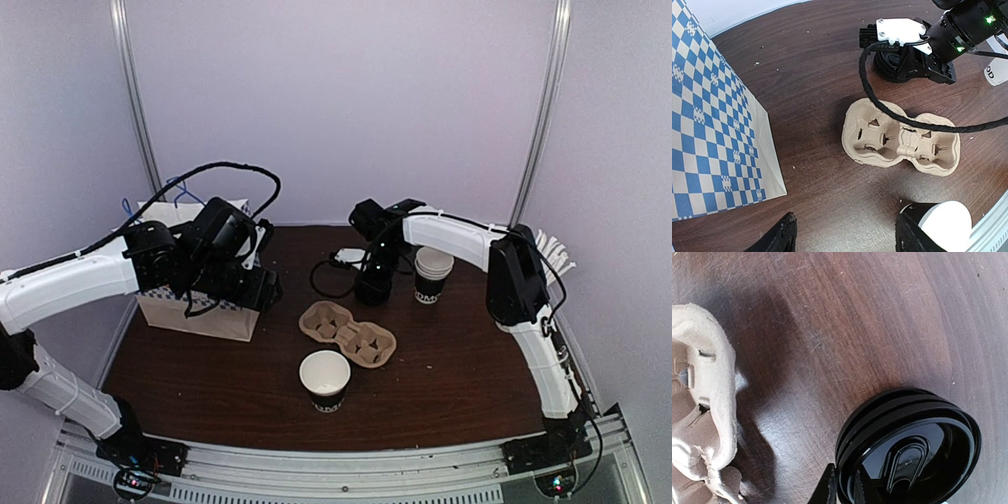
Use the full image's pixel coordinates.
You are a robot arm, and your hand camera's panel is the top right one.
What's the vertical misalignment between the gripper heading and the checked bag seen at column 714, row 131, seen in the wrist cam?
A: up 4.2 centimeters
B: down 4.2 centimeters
A

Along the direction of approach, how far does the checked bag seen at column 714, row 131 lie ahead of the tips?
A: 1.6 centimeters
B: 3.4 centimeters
B

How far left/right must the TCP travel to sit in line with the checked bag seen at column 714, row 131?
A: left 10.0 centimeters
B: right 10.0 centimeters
A

